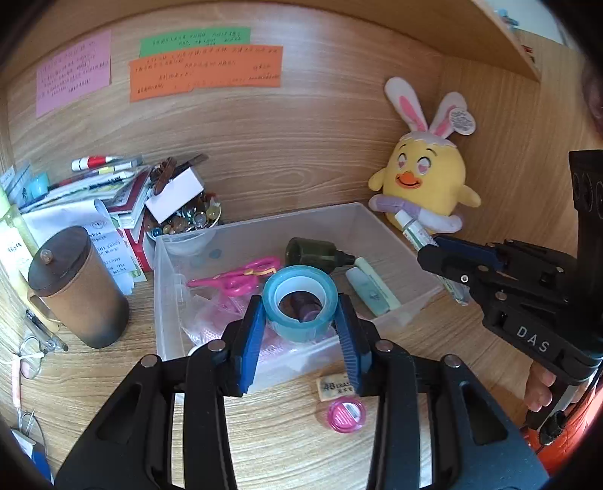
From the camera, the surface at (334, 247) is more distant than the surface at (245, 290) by 0.097 meters.
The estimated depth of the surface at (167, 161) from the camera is 0.240 meters.
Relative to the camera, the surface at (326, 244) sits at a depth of 0.278 meters.
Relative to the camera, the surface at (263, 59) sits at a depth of 0.233 meters.
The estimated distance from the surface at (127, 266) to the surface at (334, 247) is 0.263 meters.
